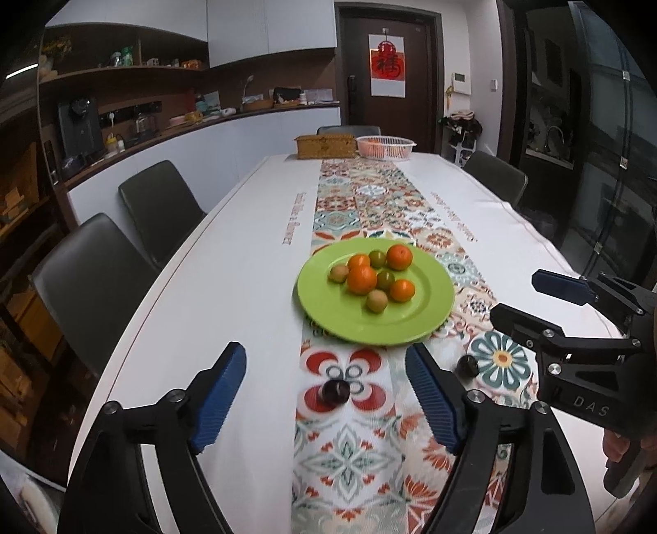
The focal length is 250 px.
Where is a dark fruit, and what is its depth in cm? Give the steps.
Position in the image: (335, 391)
Opposite edges: (321, 392), (350, 394)
Apparent span = √((350 − 321)² + (394 − 392)²) = 29 px
Real span ≈ 2.7 cm
Distance = focal length × real span ÷ apparent span = 250 × 2.7 ÷ 29 = 23.3 cm
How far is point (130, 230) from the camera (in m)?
0.769
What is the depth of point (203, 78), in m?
1.529
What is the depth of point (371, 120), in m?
2.049
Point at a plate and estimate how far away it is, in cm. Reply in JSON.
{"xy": [427, 324], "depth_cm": 27.9}
